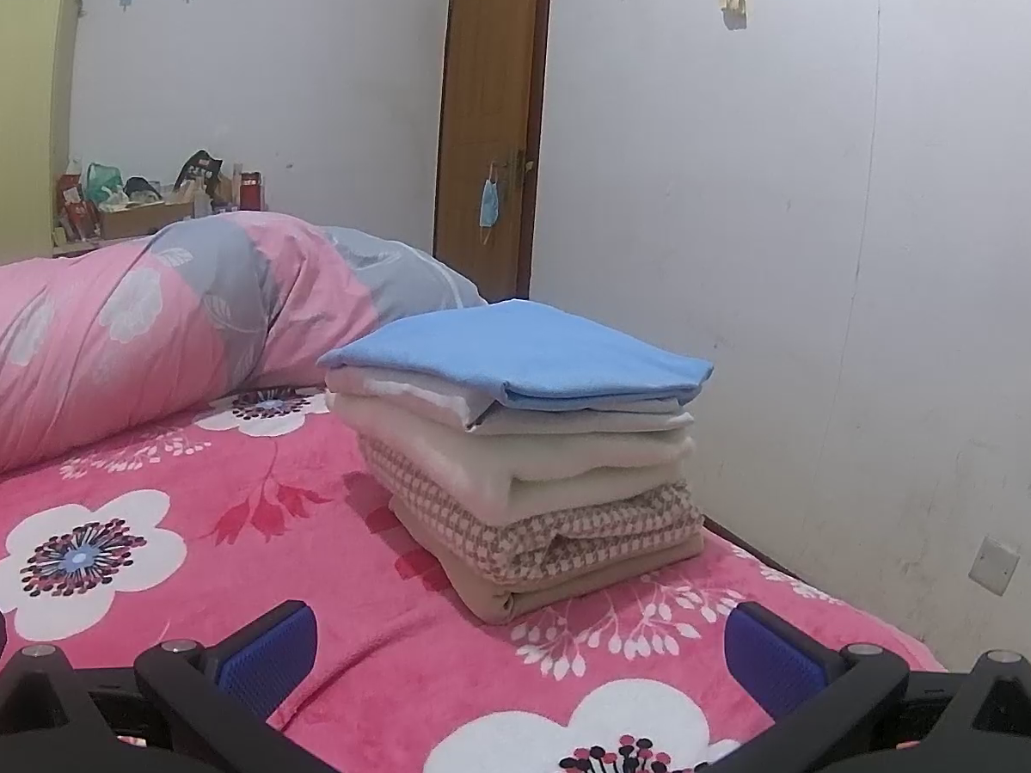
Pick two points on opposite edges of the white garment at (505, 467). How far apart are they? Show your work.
Real size ≈ 6.6 cm
Endpoints: (499, 526), (509, 435)
Size in pixels = √((509 - 499)² + (526 - 435)²) = 92 px
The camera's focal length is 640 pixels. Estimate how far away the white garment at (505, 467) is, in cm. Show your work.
Depth = focal length × real size / size in pixels = 640 × 6.6 / 92 = 45.9 cm
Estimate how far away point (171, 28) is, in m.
1.913
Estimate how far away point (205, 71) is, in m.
2.074
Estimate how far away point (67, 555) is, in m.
0.544
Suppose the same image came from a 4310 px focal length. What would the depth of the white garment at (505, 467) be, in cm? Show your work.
Depth = focal length × real size / size in pixels = 4310 × 6.6 / 92 = 309.2 cm
